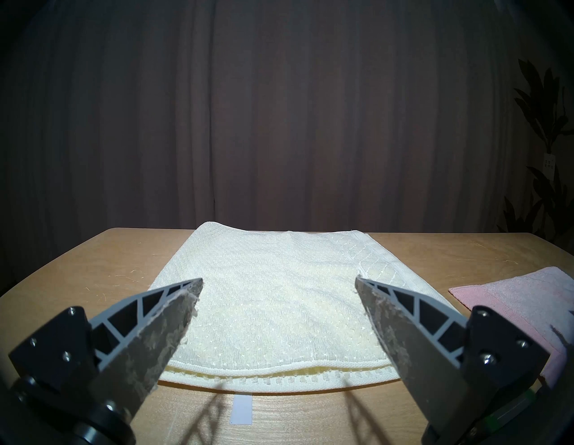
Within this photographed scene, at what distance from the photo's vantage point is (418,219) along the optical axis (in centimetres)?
104.3

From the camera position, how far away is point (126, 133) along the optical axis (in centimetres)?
89.1

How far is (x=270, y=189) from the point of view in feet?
3.311

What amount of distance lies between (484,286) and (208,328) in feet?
1.203

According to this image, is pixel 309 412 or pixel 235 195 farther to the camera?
pixel 235 195

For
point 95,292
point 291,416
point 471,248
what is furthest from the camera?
point 471,248

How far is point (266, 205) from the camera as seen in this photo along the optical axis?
1028mm

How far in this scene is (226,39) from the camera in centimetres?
83.0

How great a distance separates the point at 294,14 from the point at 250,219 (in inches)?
37.08

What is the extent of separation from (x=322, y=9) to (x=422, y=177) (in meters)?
0.891

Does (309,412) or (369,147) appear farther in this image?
(369,147)

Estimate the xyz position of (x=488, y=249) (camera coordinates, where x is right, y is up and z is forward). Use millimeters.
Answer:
(450, -62, 409)

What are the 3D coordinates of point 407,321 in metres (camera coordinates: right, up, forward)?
(0.043, -0.034, 0.070)

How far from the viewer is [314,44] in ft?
2.760

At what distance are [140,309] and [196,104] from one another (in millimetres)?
1020

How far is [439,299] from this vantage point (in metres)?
0.245

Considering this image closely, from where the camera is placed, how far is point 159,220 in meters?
1.006

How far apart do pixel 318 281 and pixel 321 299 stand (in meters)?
0.039

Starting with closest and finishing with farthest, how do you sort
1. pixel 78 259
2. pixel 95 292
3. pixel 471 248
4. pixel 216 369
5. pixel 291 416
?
pixel 291 416 < pixel 216 369 < pixel 95 292 < pixel 78 259 < pixel 471 248

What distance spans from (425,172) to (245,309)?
1.092 meters

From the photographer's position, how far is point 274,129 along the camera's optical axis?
0.936 m

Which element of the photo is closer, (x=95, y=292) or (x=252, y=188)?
(x=95, y=292)

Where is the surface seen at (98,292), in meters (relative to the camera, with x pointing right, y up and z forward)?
(-0.233, -0.090, 0.240)
